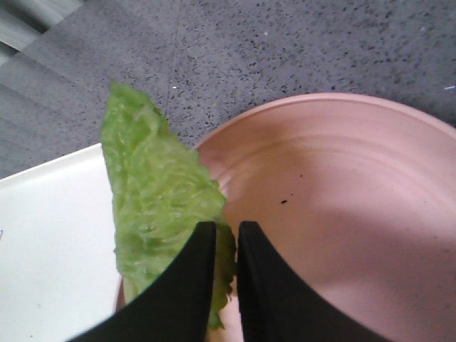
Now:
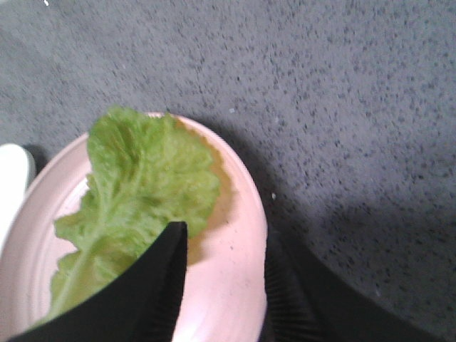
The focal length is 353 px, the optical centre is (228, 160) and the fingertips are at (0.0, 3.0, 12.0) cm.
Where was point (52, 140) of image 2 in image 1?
[178, 128]
